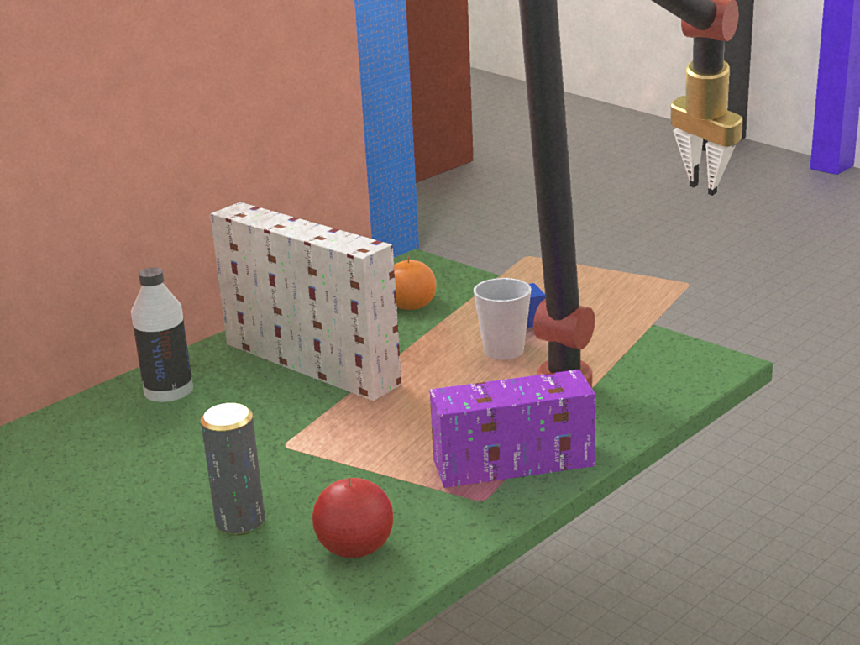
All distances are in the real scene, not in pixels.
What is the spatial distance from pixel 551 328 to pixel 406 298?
12.95 inches

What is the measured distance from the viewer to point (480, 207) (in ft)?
13.742

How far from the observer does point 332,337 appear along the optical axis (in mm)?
1602

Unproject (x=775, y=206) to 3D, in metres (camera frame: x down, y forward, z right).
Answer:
(-0.372, 4.072, 1.106)

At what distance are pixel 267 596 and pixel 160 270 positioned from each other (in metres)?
0.504

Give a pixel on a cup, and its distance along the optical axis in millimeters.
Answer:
(502, 316), 1644 millimeters

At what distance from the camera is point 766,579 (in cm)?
233.5

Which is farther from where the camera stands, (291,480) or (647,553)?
(647,553)

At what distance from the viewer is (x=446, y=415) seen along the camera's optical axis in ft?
4.486

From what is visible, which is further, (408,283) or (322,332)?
(408,283)

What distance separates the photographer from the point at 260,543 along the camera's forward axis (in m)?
1.327

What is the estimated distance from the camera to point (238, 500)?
1.320 meters

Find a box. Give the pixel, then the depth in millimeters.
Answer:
(513, 427), 1390 millimeters

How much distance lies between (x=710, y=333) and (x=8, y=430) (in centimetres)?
209.8

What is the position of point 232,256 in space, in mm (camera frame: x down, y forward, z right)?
(-87, 1681, -261)

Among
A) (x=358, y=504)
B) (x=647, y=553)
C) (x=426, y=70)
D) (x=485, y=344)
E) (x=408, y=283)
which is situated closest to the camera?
(x=358, y=504)

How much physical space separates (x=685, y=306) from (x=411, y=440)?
2.054 m

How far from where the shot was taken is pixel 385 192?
3678 mm

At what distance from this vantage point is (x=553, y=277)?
58.84 inches
